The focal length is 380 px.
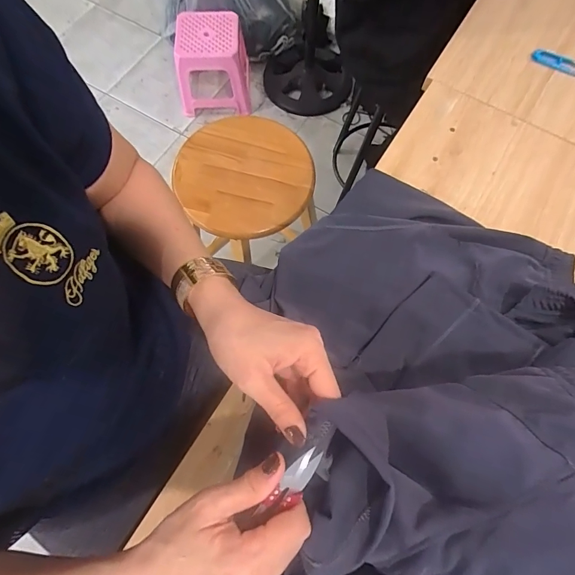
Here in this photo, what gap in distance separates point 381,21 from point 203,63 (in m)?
0.81

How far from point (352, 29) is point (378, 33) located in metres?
0.06

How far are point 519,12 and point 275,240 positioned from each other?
34.93 inches

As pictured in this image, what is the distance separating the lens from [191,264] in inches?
12.10

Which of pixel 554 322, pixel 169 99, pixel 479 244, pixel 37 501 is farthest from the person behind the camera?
pixel 169 99

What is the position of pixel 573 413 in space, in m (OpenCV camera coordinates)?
(0.225, 0.099, 0.292)

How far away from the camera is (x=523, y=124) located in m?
0.61

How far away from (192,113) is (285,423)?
1.53 m

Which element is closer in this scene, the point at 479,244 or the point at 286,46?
the point at 479,244

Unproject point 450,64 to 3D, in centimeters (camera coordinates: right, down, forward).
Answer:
(28.2, -38.5, 65.3)

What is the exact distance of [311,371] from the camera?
0.848ft

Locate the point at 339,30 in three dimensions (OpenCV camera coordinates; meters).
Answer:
(0.117, -0.576, 0.849)

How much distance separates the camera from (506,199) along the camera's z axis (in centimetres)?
56.9

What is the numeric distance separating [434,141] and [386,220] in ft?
0.59

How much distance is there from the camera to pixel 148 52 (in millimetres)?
1700

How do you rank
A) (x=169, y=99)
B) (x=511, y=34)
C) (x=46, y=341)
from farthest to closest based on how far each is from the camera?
1. (x=169, y=99)
2. (x=511, y=34)
3. (x=46, y=341)

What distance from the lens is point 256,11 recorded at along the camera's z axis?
1520 mm

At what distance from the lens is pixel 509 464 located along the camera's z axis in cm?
28.0

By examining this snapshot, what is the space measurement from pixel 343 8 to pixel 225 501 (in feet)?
3.07

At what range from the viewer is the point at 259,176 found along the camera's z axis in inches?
29.94

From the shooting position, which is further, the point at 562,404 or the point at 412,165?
the point at 412,165

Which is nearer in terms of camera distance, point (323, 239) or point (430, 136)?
point (323, 239)

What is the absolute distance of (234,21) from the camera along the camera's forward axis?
1335mm
